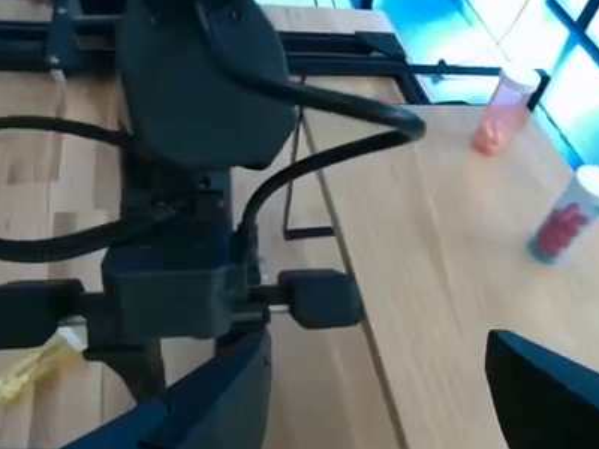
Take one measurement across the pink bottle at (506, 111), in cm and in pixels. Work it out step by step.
Actual span ≈ 6.5 cm
Opposite edges: (487, 155), (526, 68)
Apparent span = sqrt((526 - 487)^2 + (155 - 68)^2) = 95 px
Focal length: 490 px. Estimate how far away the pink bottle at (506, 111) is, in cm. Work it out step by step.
Depth = focal length * actual span / apparent span = 490 * 6.5 / 95 = 33.5 cm
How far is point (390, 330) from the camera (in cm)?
25.6
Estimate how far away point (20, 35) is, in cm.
55.6
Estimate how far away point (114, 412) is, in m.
0.34
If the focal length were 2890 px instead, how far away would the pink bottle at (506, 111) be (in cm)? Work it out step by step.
Depth = focal length * actual span / apparent span = 2890 * 6.5 / 95 = 197.7 cm
